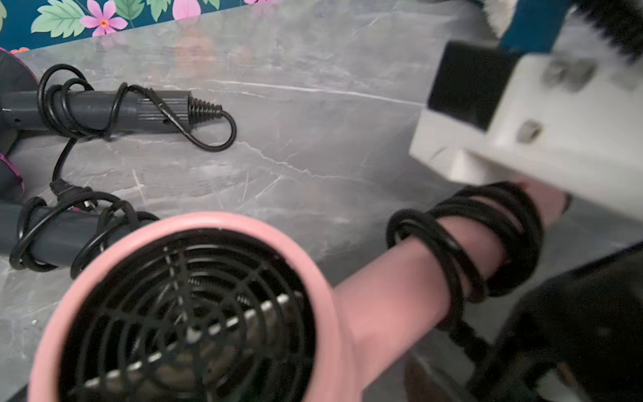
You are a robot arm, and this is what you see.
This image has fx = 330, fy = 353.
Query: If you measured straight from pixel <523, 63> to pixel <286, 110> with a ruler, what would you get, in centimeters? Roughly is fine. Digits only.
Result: 23
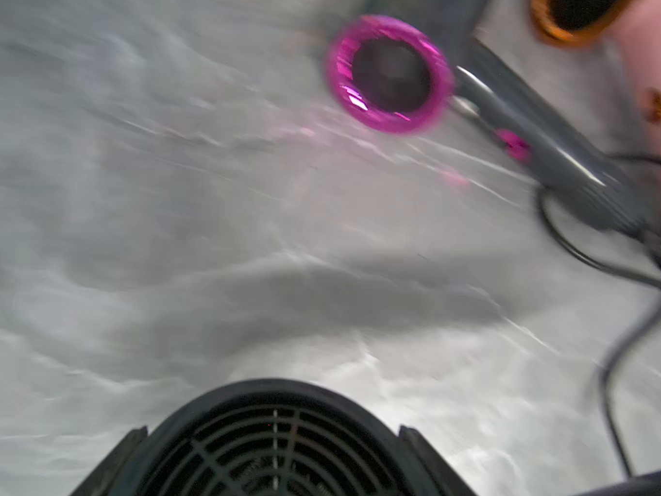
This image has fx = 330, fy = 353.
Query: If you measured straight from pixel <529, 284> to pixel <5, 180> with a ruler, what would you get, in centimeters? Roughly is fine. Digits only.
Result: 36
